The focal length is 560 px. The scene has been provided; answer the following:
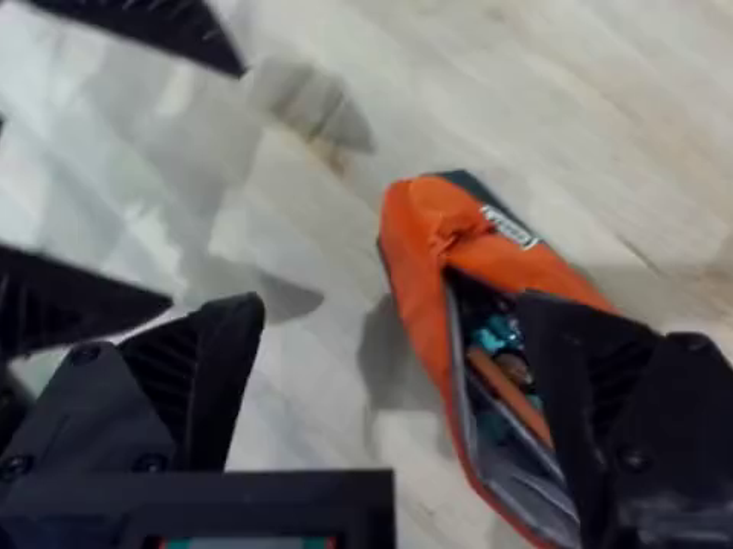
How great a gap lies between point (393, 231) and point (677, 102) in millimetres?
190

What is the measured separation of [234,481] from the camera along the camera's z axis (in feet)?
0.329

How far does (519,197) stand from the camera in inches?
13.86

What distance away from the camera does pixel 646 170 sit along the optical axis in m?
0.332

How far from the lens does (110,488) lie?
0.103 m

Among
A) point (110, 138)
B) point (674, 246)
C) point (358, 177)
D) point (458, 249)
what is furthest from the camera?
point (110, 138)

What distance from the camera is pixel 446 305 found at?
0.267 metres

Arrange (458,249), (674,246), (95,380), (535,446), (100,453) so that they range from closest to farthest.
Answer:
1. (100,453)
2. (95,380)
3. (458,249)
4. (535,446)
5. (674,246)

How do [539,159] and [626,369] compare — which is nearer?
[626,369]

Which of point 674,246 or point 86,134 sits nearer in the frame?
point 674,246

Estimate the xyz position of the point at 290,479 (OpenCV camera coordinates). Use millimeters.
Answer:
(-13, 36, 100)

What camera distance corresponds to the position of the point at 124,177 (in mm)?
429

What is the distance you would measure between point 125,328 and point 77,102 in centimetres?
29.2

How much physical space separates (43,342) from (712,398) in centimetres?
22.3

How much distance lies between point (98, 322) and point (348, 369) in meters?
0.187

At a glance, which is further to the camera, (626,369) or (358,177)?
(358,177)

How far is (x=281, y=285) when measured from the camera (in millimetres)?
394

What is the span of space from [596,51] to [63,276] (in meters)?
0.320

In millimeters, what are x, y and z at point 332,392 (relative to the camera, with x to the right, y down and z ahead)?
(-23, 81, 383)

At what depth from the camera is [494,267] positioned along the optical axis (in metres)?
0.265

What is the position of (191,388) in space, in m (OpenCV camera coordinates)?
(-0.043, 0.028, 0.140)

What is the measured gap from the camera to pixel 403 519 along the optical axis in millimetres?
368

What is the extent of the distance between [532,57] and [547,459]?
0.806 ft
